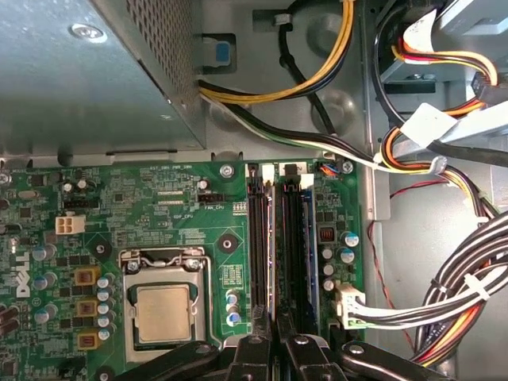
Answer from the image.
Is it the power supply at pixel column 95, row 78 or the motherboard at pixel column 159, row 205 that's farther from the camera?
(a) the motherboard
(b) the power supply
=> (a)
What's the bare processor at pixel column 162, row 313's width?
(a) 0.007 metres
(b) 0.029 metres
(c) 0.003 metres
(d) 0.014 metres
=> (b)
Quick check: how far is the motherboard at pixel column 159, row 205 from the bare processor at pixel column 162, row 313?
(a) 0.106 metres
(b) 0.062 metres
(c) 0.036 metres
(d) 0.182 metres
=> (b)
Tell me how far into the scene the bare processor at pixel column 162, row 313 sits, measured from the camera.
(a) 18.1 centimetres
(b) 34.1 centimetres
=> (a)
